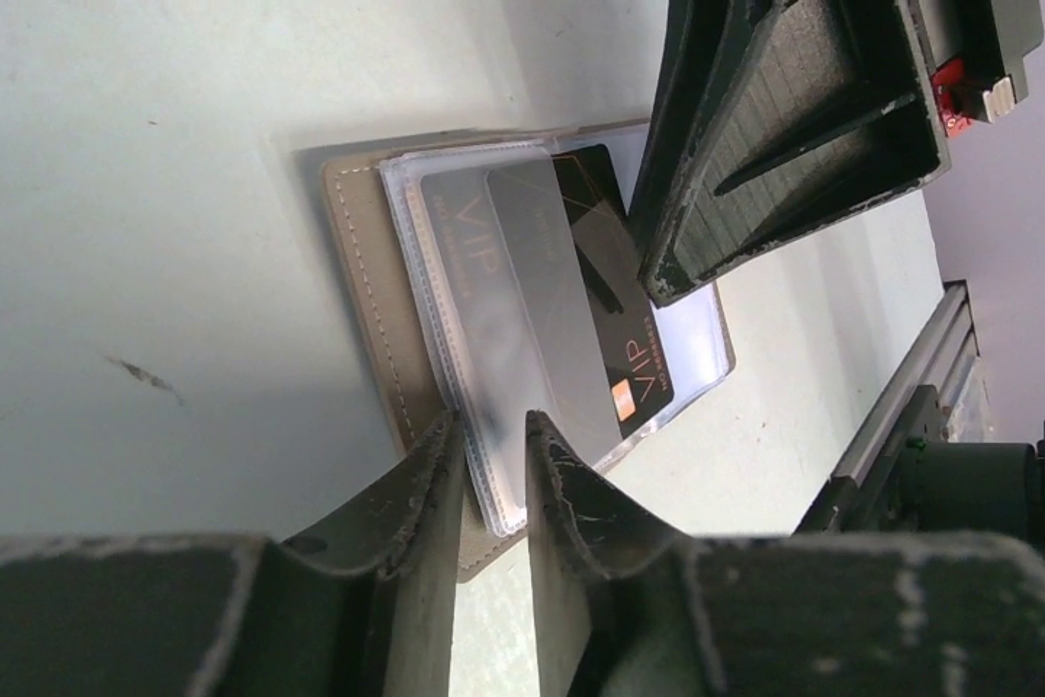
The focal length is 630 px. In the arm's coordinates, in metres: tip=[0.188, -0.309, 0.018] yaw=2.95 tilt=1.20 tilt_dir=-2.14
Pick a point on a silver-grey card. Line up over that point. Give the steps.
Silver-grey card: pixel (534, 291)
Going straight down, the gripper lands at: (484, 425)
Gap right in the image ≈ 0.016 m
Gap up in the image ≈ 0.036 m
Image right, in the arm's axes = (cos(yaw), sin(yaw)) = (cos(2.95), sin(2.95)) = (-0.982, 0.190)
Image up, in the arm's axes = (-sin(yaw), cos(yaw)) = (-0.190, -0.982)
Move = gap right × image right + gap up × image up = 0.016 × (-0.982, 0.190) + 0.036 × (-0.190, -0.982) = (-0.023, -0.032) m
Goal = tip + move = (0.188, -0.309) + (-0.023, -0.032) = (0.165, -0.341) m
Length of the move = √((-0.023)² + (-0.032)²) = 0.039 m
Lined up already (within 0.02 m)? 0.039 ≥ 0.02, so no
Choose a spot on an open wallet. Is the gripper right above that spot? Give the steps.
Open wallet: pixel (360, 276)
Going straight down, the gripper lands at: (484, 425)
Gap right in the image ≈ -0.031 m
Gap up in the image ≈ 0.033 m
Image right, in the arm's axes = (cos(yaw), sin(yaw)) = (cos(2.95), sin(2.95)) = (-0.982, 0.190)
Image up, in the arm's axes = (-sin(yaw), cos(yaw)) = (-0.190, -0.982)
Move = gap right × image right + gap up × image up = -0.031 × (-0.982, 0.190) + 0.033 × (-0.190, -0.982) = (0.024, -0.038) m
Goal = tip + move = (0.188, -0.309) + (0.024, -0.038) = (0.212, -0.347) m
Length of the move = √(0.024² + (-0.038)²) = 0.045 m
Lined up (within 0.02 m)? 0.045 ≥ 0.02, so no
